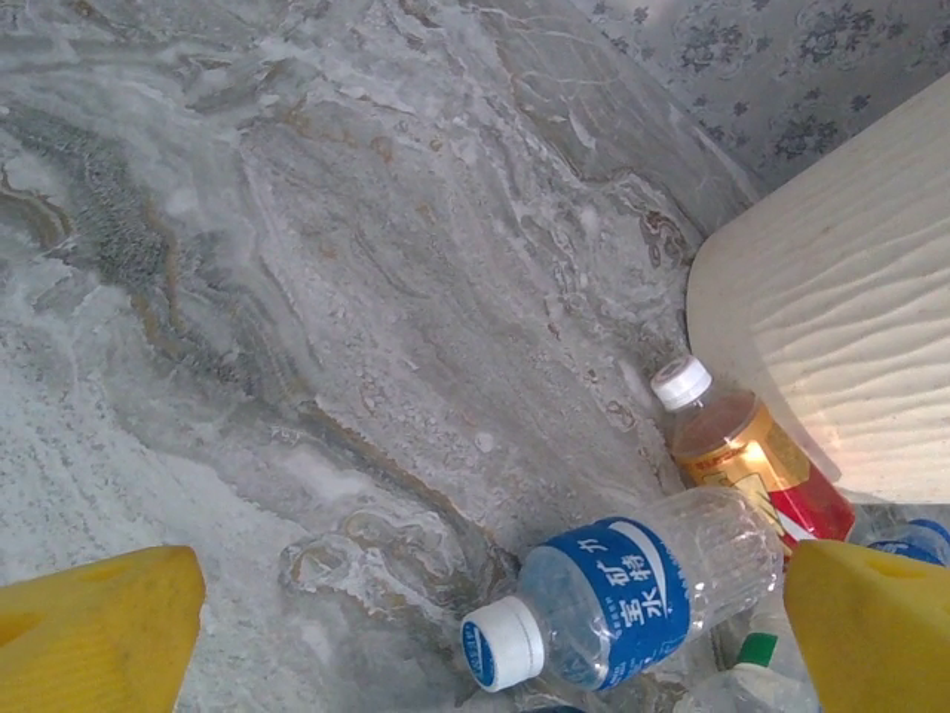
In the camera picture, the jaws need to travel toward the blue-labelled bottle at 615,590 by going down.
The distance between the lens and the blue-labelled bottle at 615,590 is twenty-three centimetres.
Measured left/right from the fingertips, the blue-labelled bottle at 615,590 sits five centimetres to the right.
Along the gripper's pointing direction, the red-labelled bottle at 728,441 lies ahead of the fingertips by nineteen centimetres.
